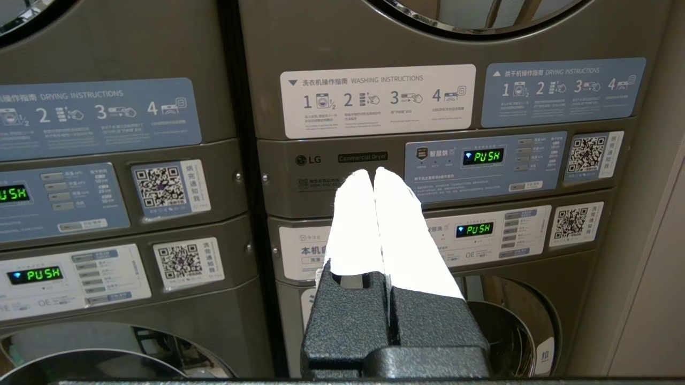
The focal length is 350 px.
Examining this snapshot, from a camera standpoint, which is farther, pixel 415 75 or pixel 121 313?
pixel 121 313

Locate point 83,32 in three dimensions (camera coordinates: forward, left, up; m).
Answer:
(0.433, 0.327, 0.203)

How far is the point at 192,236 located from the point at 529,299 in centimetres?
67.3

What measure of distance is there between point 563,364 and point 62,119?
3.666ft

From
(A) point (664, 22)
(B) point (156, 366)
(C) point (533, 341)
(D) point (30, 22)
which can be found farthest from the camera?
(C) point (533, 341)

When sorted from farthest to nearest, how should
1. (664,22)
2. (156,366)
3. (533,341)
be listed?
(533,341) → (156,366) → (664,22)

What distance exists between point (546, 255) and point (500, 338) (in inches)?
8.65

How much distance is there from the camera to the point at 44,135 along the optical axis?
0.461 metres

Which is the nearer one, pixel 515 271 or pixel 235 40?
pixel 235 40

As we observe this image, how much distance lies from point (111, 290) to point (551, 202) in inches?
30.39

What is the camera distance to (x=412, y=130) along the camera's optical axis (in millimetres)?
527

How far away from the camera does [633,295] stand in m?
0.764

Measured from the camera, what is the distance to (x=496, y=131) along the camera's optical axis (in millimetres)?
548

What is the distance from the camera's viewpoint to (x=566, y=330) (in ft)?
2.595

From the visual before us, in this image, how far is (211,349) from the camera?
65.9cm

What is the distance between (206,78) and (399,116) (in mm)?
284

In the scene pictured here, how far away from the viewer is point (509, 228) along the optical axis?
2.050 ft

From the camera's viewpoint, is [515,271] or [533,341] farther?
[533,341]

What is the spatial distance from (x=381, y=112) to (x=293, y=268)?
30.5 centimetres

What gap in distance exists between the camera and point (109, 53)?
44.7 cm

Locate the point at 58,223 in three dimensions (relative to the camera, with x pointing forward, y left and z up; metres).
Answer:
(0.505, 0.418, -0.044)

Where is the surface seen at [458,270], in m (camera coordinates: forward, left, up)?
(0.638, -0.213, -0.143)

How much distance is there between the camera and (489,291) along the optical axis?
0.690 m
